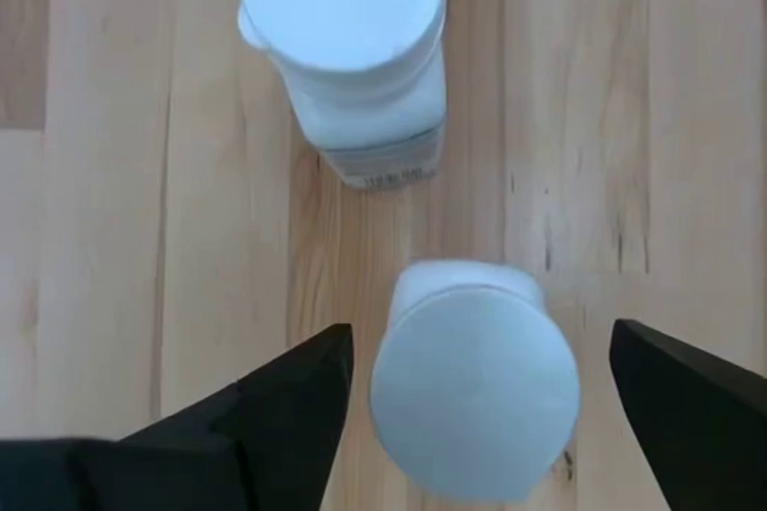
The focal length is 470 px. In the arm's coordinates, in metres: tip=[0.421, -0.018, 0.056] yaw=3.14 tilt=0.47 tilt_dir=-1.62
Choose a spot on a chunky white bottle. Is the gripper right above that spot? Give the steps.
Chunky white bottle: pixel (354, 49)
Spot straight below the gripper: (482, 344)
Error right in the image ≈ -0.027 m
Error up in the image ≈ 0.058 m
Image right, in the arm's axes = (cos(yaw), sin(yaw)) = (cos(3.14), sin(3.14)) = (-1.000, 0.002)
Image up, in the arm's axes = (-sin(yaw), cos(yaw)) = (-0.002, -1.000)
Move = error right × image right + error up × image up = -0.027 × (-1.000, 0.002) + 0.058 × (-0.002, -1.000) = (0.027, -0.058) m
Goal = tip + move = (0.421, -0.018) + (0.027, -0.058) = (0.448, -0.076) m
Distance to move = √(0.027² + (-0.058)²) = 0.064 m
Lined up (within 0.02 m)? 0.064 ≥ 0.02, so no
